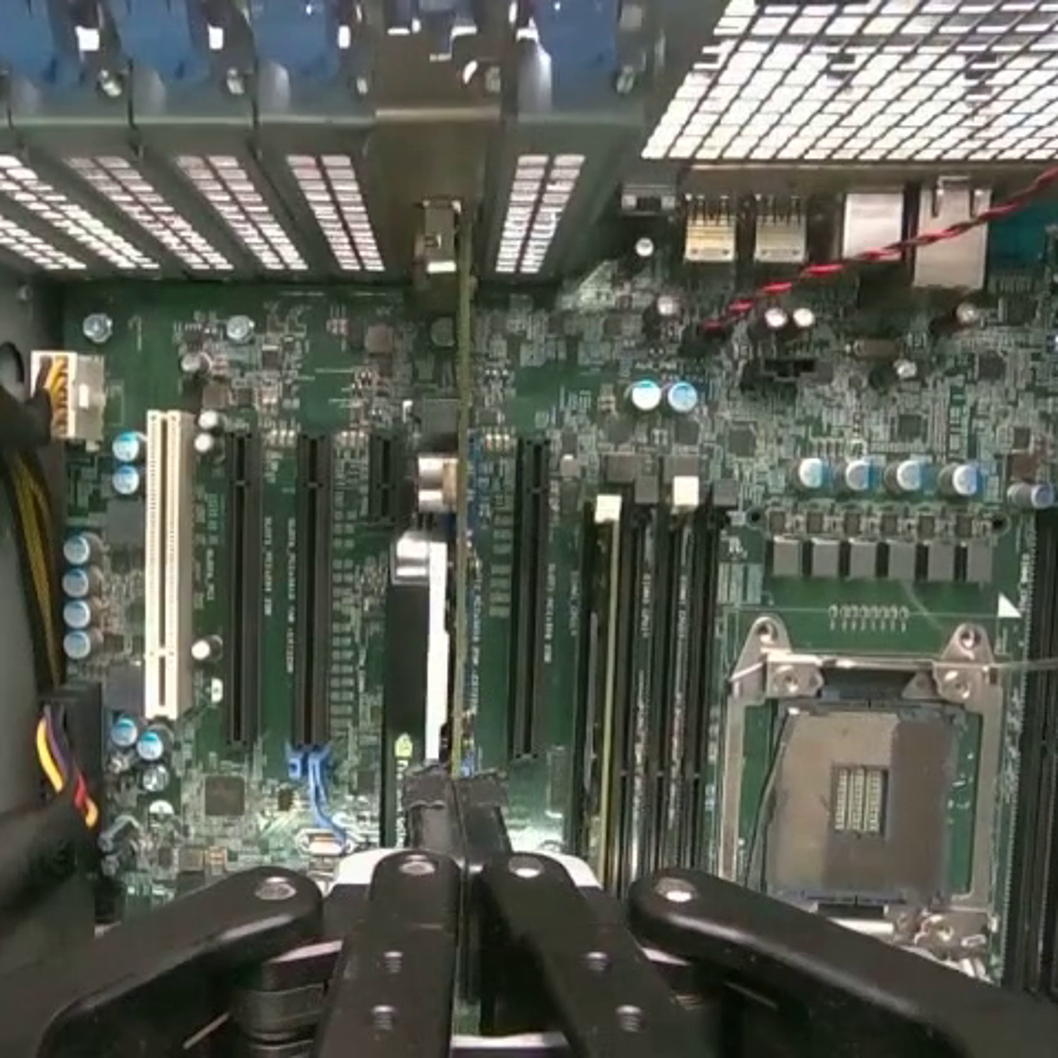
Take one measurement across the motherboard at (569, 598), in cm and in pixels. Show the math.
Real size ~ 27.2 cm
Opposite edges: (69, 598), (1043, 598)
Size in the image = 1043 - 69 = 974 px
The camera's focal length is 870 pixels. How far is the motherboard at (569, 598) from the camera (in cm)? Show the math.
Depth = focal length * real size / size in the image = 870 * 27.2 / 974 = 24.3 cm
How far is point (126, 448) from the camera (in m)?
0.242
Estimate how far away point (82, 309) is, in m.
0.249
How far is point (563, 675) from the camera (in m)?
0.246
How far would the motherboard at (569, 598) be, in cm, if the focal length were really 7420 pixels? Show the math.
Depth = focal length * real size / size in the image = 7420 * 27.2 / 974 = 207.2 cm
